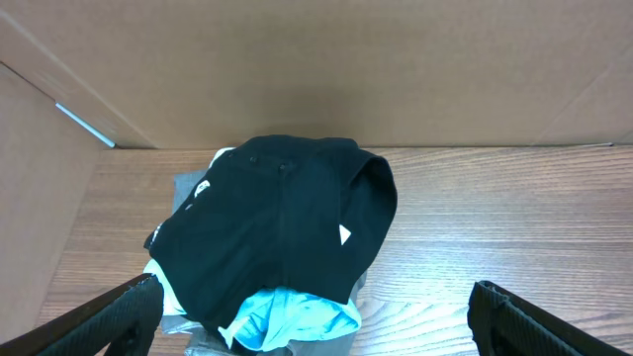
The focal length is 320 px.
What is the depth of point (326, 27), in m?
0.338
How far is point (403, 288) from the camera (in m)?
0.464
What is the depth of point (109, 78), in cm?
42.7
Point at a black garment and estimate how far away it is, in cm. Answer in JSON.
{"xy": [247, 238], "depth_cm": 29.8}
